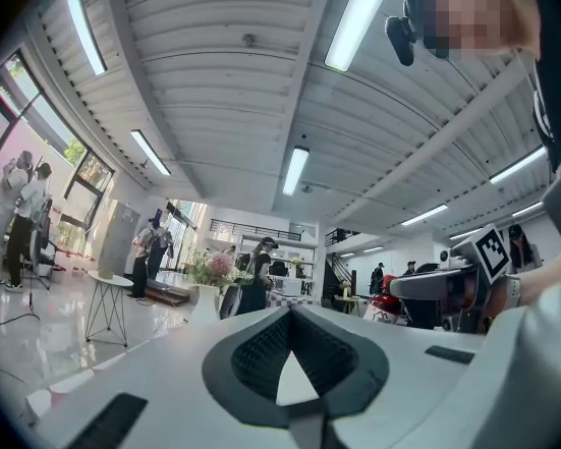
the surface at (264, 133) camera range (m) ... 2.08
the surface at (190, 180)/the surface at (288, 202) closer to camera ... surface at (190, 180)
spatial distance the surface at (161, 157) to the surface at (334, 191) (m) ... 3.86
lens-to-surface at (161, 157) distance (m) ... 2.74
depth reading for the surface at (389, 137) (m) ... 1.67
